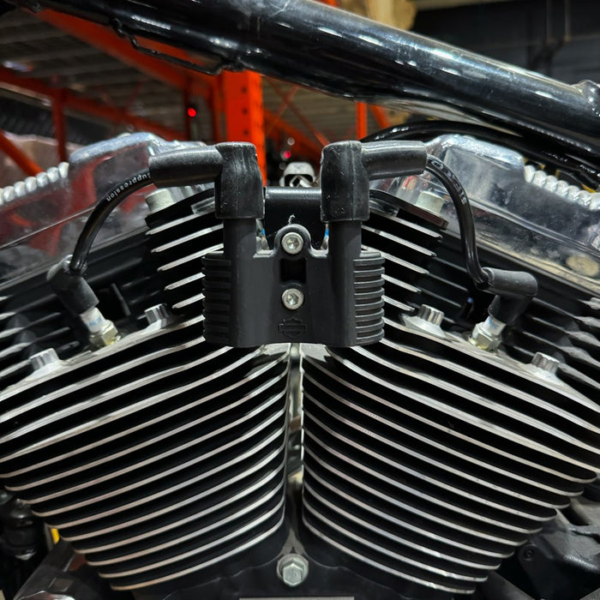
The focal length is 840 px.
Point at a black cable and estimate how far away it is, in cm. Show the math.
Position in the image: (470, 249)
Edges: (429, 154), (518, 312)
Apparent size = √((518 - 429)² + (312 - 154)²) = 181 px
Real size ≈ 11.0 cm
Depth = focal length · real size / apparent size = 840 · 11.0 / 181 = 51.0 cm
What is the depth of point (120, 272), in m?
0.568
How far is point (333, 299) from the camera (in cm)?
46.4
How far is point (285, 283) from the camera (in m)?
0.468
